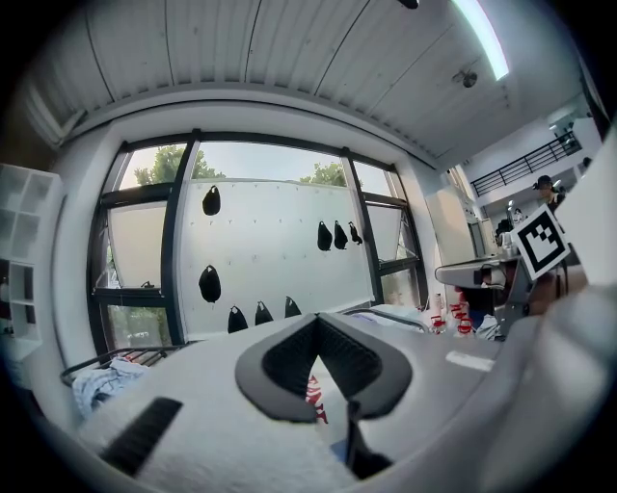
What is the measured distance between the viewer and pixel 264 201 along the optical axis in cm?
119.0

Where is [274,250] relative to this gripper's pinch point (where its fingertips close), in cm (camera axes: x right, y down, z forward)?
(-31.6, 1.6, 102.1)

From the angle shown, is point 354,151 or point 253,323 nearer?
point 253,323

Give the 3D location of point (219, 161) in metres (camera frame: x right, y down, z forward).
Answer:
(-0.872, -0.755, 1.115)

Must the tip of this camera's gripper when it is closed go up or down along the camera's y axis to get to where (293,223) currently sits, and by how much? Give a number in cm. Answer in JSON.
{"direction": "up", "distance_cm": 21.2}

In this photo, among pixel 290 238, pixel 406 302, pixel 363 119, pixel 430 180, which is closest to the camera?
pixel 290 238

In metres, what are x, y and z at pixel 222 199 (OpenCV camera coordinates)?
(-0.745, -0.349, 1.058)

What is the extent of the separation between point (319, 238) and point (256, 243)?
0.540m

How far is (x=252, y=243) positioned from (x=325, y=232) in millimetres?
647

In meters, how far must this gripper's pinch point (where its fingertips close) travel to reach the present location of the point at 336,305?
1.236

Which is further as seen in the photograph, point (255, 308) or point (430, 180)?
point (430, 180)

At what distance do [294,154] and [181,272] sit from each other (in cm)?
151.9

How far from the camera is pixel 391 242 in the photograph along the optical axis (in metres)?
1.698

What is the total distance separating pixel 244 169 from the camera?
1.187 meters

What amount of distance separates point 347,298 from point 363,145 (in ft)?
5.918

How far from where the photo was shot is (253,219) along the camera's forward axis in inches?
44.20

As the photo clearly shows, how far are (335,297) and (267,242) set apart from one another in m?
0.754

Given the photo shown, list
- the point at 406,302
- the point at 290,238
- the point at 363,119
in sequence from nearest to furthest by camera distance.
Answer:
1. the point at 290,238
2. the point at 363,119
3. the point at 406,302

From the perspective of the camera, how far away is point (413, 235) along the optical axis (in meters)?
1.766

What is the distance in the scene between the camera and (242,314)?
930 mm

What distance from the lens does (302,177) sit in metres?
1.388

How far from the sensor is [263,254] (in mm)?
1093

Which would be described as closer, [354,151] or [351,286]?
[351,286]

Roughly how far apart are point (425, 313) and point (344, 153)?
87.07 inches

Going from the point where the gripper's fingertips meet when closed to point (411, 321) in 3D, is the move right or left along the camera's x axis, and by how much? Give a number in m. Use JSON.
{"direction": "right", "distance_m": 0.351}

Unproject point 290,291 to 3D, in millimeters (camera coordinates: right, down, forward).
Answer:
(-176, 389, 1105)

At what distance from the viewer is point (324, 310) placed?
1167mm
